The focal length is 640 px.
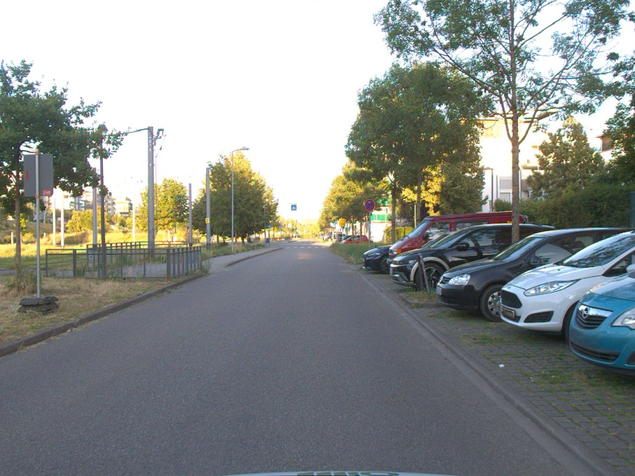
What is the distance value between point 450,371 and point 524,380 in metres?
0.91

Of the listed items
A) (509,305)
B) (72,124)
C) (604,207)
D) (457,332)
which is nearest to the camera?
(509,305)

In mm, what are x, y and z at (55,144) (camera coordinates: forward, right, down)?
(15054, -6176, -2093)

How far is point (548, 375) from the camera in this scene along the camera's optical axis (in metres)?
6.78

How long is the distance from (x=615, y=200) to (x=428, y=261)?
28.9ft

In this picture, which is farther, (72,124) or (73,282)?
(73,282)

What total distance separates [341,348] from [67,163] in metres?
8.52

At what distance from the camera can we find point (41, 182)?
1190 centimetres

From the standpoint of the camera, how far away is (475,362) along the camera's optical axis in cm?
758

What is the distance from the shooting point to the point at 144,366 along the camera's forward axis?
24.4 feet

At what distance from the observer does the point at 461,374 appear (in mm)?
7079

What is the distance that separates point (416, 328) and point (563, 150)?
54388 millimetres

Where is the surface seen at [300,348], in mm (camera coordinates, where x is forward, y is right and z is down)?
(8462, -222, 1396)

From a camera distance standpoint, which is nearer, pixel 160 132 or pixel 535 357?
pixel 535 357

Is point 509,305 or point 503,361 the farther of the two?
point 509,305

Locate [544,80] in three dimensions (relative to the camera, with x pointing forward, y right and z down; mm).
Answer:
(13438, 4763, -3154)

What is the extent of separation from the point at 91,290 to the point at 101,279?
2.95m

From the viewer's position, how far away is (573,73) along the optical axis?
13.3m

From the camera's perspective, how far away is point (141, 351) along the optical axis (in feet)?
27.5

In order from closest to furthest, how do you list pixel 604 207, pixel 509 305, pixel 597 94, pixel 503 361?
pixel 503 361 → pixel 509 305 → pixel 597 94 → pixel 604 207

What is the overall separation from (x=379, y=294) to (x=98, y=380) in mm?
10174

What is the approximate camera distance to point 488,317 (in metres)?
11.1

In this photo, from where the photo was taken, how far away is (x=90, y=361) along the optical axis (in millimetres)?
7736
